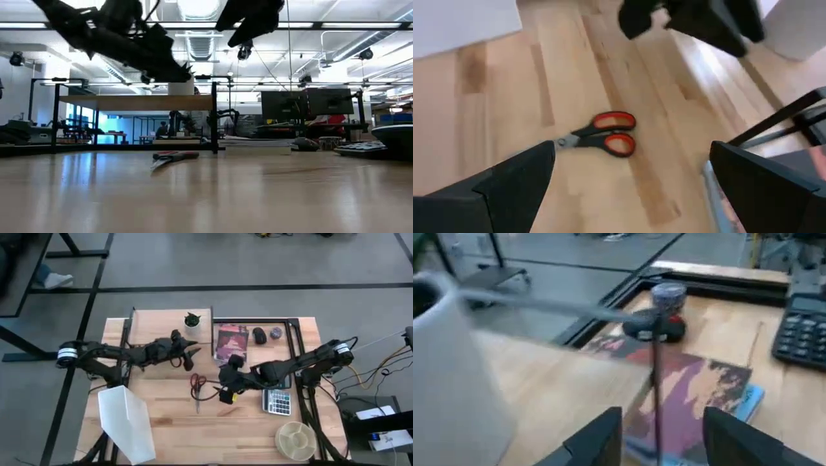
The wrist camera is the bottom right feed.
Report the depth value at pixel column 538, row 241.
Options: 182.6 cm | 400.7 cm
400.7 cm

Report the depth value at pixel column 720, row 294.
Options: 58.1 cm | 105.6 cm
58.1 cm

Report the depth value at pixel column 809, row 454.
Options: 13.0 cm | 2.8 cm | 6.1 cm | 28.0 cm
28.0 cm

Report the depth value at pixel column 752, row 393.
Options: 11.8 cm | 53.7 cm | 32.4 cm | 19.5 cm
32.4 cm

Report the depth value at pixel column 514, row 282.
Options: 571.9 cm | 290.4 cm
290.4 cm

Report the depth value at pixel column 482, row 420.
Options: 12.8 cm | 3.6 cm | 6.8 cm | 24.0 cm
12.8 cm

